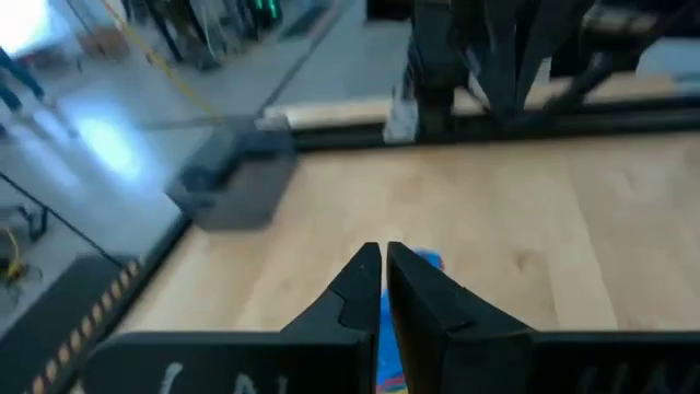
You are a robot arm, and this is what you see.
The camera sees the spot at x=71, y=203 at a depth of 8.0 ft.
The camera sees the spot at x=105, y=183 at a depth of 8.3 ft.
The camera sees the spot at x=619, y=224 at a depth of 1.2 ft.
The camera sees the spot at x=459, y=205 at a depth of 1.5 ft.
